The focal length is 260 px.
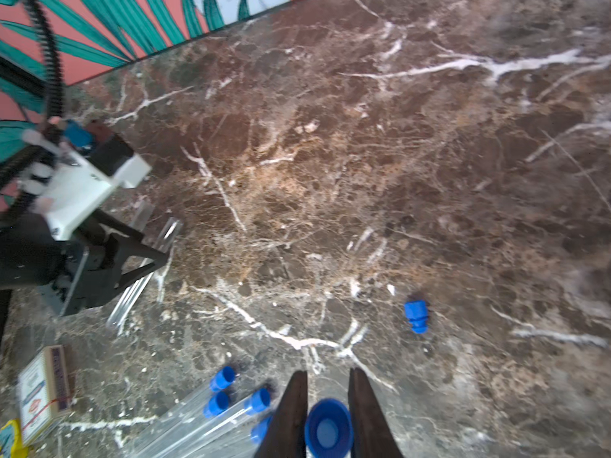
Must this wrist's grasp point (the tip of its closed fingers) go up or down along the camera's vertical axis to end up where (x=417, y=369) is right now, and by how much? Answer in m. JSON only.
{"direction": "down", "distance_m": 0.045}

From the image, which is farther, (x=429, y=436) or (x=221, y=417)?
(x=221, y=417)

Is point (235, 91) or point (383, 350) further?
point (235, 91)

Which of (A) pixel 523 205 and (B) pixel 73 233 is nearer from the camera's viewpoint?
(A) pixel 523 205

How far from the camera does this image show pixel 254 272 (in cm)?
26.5

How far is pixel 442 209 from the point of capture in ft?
0.66

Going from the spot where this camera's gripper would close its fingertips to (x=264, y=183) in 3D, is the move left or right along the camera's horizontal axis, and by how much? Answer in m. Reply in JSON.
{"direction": "left", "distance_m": 0.052}

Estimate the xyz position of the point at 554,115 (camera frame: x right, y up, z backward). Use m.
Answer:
(0.188, 0.080, -0.182)

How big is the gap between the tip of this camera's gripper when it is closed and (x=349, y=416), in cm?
2.0

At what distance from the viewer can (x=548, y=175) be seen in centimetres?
17.5

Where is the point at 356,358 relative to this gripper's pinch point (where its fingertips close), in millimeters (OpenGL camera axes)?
(34, -45, -110)

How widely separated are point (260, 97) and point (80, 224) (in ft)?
0.72

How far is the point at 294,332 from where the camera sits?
232mm

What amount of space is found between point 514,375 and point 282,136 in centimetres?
28.2

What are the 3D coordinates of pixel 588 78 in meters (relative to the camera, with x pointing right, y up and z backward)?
(0.211, 0.104, -0.178)

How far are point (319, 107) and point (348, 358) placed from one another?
233mm

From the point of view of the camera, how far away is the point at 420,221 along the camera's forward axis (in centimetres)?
20.7

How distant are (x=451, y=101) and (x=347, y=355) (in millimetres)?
222

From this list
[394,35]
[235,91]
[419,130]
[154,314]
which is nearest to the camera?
[419,130]

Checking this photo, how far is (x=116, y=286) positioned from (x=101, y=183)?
0.287 feet

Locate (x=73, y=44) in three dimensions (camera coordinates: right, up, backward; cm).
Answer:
(-41.0, 30.7, -49.8)

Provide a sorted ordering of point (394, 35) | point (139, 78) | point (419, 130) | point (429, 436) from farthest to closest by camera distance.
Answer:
point (139, 78) → point (394, 35) → point (419, 130) → point (429, 436)

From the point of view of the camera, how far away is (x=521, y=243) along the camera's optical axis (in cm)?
17.3

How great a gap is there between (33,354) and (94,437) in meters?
0.18

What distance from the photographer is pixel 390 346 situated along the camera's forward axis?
0.639 feet

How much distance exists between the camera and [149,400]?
285 mm

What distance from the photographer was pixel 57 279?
0.720 ft
